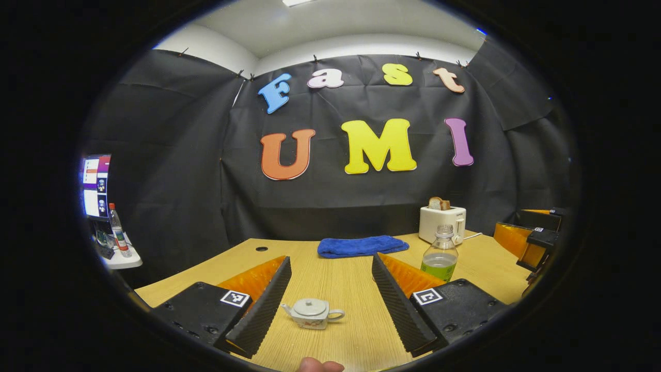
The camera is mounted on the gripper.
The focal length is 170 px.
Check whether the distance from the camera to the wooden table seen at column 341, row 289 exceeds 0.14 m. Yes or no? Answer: yes
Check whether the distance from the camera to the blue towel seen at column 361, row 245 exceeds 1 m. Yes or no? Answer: no
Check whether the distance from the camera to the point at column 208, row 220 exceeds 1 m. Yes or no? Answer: no
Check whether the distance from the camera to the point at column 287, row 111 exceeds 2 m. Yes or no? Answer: no
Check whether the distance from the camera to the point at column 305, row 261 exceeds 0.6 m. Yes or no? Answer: no
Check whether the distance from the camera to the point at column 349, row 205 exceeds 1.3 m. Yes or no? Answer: no
